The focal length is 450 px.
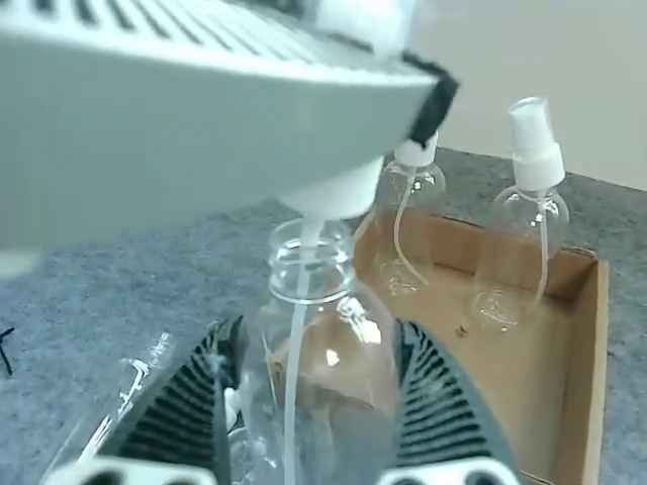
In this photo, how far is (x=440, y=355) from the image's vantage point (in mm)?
100

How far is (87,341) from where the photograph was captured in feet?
0.950

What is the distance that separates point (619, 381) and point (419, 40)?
0.322 metres

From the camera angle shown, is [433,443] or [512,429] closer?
[433,443]

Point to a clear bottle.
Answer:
[307,378]

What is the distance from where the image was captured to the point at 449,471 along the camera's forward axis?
0.073m

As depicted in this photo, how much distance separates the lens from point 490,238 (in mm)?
266

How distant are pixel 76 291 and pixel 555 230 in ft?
1.024

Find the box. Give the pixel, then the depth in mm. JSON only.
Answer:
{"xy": [582, 332], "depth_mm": 257}

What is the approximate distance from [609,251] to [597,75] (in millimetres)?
145

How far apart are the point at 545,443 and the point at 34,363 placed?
293mm

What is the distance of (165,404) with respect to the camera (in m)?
0.086

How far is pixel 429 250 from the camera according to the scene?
1.043 feet

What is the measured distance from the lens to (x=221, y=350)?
0.104 metres

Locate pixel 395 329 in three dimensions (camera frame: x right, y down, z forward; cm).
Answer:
(1.5, 2.1, 11.1)

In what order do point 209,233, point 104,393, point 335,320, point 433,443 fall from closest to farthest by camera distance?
point 433,443 < point 335,320 < point 104,393 < point 209,233

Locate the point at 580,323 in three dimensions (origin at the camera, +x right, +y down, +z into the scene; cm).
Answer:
(14.3, 4.7, 26.6)

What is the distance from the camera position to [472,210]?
384mm

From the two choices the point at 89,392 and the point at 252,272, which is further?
the point at 252,272
